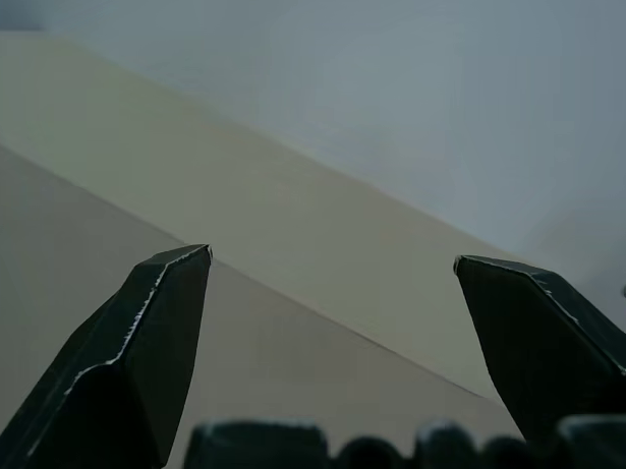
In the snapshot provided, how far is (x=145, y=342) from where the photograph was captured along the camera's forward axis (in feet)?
0.202

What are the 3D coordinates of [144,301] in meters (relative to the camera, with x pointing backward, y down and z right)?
(-0.065, 0.011, -0.028)

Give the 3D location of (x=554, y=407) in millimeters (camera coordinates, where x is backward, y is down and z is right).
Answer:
(-67, 29, 40)

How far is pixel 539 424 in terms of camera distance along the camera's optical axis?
2.77 inches

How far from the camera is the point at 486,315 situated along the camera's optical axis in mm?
89

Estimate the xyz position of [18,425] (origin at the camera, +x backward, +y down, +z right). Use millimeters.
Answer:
(-52, 25, -39)

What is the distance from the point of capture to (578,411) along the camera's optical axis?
6.2cm

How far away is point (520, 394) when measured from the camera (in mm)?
75

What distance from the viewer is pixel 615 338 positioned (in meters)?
0.061

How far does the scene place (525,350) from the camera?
0.241 feet

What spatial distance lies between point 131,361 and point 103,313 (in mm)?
11

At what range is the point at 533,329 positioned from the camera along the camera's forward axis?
0.233 ft

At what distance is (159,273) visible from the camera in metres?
0.073
